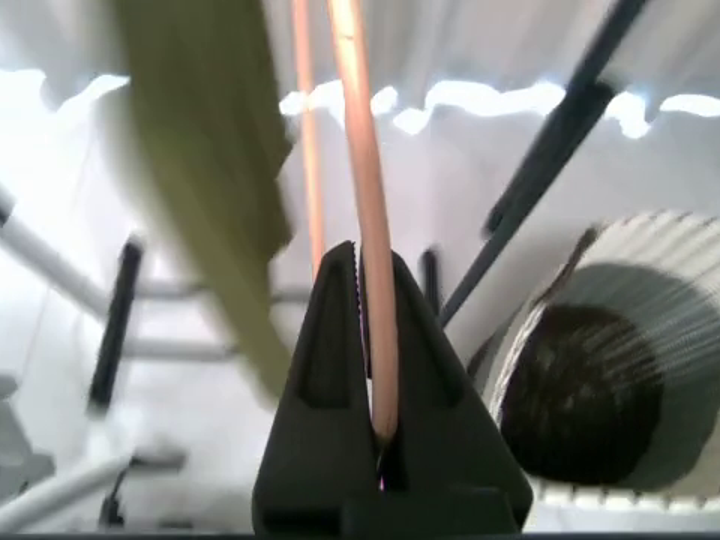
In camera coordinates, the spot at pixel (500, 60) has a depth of 123 centimeters.
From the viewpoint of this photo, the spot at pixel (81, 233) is 109 centimeters away.
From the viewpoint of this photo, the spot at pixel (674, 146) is 135 centimeters away.
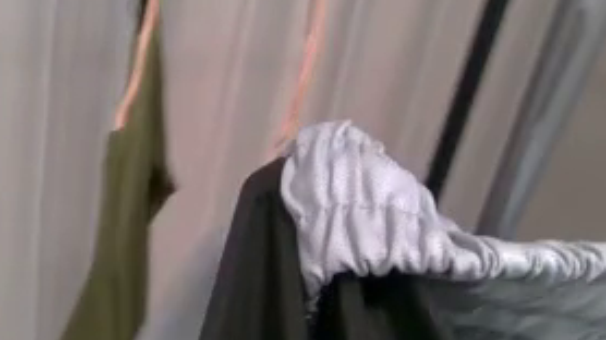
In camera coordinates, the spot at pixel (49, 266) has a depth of 117 centimeters.
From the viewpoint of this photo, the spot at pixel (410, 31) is 145 centimeters away.
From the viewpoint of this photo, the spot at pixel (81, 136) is 111 centimeters away.
